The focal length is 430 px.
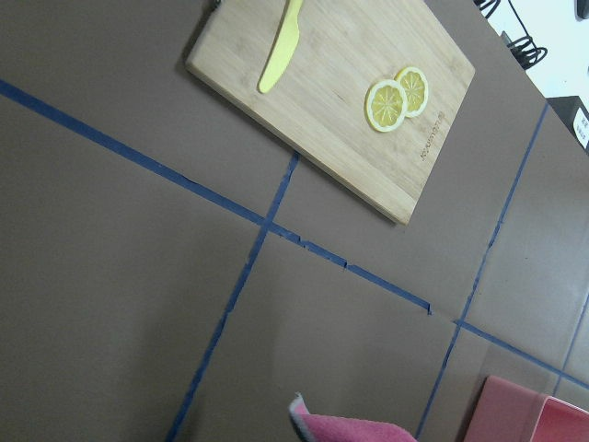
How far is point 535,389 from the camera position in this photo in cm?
85.0

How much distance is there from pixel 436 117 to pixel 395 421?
0.436 metres

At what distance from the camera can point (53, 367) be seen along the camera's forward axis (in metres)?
0.370

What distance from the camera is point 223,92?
1.329 feet

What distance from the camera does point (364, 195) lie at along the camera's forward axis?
1.692ft

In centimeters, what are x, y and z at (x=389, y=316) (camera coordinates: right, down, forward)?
(13.0, 12.8, 59.0)

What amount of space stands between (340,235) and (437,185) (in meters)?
0.182

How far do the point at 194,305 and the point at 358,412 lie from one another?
0.297 metres

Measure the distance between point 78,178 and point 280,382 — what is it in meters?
0.314

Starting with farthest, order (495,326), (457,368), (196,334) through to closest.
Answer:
(495,326) → (457,368) → (196,334)

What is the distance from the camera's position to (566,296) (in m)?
0.868

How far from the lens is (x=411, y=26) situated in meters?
0.513

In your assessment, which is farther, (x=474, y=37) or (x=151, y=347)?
(x=474, y=37)

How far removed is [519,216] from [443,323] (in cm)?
23.9

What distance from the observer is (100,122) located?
36.2cm

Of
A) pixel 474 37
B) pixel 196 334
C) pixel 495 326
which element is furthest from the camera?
pixel 495 326

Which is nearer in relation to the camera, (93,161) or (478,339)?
(93,161)

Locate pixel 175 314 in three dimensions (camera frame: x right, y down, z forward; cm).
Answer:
(-11.8, 9.0, 42.2)

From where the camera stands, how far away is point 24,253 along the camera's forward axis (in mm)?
347

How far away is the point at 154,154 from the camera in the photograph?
0.389 metres

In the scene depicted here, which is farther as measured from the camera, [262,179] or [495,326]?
[495,326]

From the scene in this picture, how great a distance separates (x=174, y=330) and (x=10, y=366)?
0.137m

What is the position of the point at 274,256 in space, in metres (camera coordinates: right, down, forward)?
(-0.022, 0.037, 0.475)
